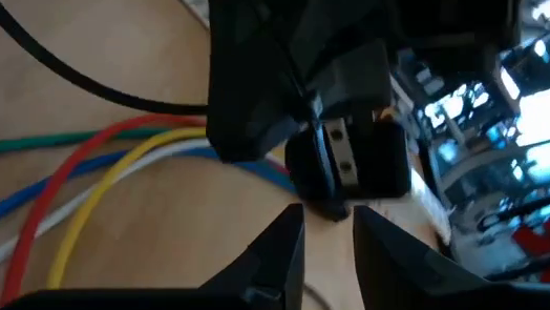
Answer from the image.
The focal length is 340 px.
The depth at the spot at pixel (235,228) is 22 centimeters.
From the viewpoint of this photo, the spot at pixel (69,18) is 20 centimeters away.
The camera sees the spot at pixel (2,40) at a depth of 16 centimeters.
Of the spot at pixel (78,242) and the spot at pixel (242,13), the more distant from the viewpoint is the spot at pixel (78,242).
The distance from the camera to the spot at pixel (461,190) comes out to 143 centimeters.
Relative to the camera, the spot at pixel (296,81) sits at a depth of 12 centimeters.
